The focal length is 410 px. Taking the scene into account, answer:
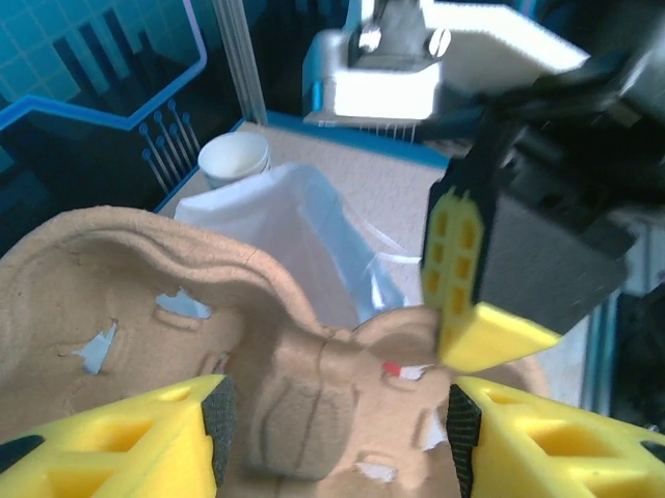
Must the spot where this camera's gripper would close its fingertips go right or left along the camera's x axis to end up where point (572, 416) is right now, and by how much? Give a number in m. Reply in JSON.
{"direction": "right", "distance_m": 0.040}

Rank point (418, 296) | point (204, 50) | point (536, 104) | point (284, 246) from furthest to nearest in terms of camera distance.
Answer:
1. point (204, 50)
2. point (418, 296)
3. point (284, 246)
4. point (536, 104)

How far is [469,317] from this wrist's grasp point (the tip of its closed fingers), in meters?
0.06

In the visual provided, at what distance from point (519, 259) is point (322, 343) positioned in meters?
0.07

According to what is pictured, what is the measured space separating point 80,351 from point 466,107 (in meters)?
0.17

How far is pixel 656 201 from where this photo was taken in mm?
122

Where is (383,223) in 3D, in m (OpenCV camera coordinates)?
(0.085, -0.041, 0.673)

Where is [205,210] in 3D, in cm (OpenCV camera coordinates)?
(-11.8, -3.6, 37.6)

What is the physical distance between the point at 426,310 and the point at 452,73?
8.5 centimetres

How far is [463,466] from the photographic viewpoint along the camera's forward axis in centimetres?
8.3

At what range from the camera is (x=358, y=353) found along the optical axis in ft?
0.48

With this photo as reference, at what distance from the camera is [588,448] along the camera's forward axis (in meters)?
0.07

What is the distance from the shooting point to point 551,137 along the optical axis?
12.9cm

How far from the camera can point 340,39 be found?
110 mm

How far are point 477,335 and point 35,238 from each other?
5.67 inches

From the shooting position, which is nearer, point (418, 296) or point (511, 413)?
point (511, 413)

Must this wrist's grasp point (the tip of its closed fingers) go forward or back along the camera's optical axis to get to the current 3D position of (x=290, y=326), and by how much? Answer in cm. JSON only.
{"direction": "forward", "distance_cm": 4.6}

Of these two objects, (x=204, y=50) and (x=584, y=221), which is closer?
(x=584, y=221)

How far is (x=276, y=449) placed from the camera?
145mm

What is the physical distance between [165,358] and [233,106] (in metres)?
0.80

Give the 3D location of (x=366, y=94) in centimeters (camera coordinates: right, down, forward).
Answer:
(1.0, -4.4, 11.5)

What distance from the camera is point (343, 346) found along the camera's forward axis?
5.62 inches

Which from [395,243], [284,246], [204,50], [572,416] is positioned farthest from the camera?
[204,50]

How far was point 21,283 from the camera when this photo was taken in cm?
12.5

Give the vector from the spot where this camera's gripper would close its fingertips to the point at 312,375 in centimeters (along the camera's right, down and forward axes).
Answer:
(-0.8, 1.0, 4.9)

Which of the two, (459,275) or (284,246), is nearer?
(459,275)
